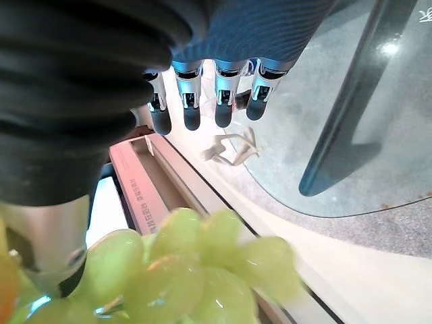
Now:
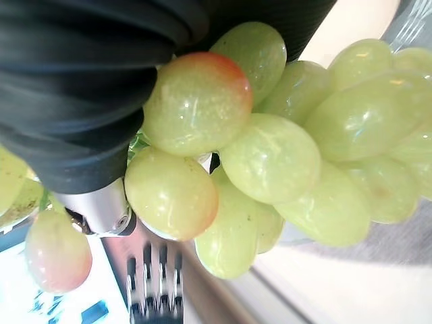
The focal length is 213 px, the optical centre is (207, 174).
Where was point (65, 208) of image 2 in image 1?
on the gripper
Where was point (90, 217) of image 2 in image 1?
on the gripper
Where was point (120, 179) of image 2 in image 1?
moved
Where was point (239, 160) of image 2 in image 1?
moved
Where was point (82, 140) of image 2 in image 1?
on the gripper
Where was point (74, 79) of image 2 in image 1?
on the gripper
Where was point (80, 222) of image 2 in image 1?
on the gripper
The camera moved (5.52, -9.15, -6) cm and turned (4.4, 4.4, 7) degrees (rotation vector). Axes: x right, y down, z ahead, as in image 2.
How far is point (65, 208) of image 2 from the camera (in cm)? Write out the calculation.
Same point in image 1: it moves with the camera, so can't triangulate
Depth by eye ≈ 7.3 cm
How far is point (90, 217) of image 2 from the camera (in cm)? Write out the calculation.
Same point in image 1: it moves with the camera, so can't triangulate
Depth by eye ≈ 7.3 cm
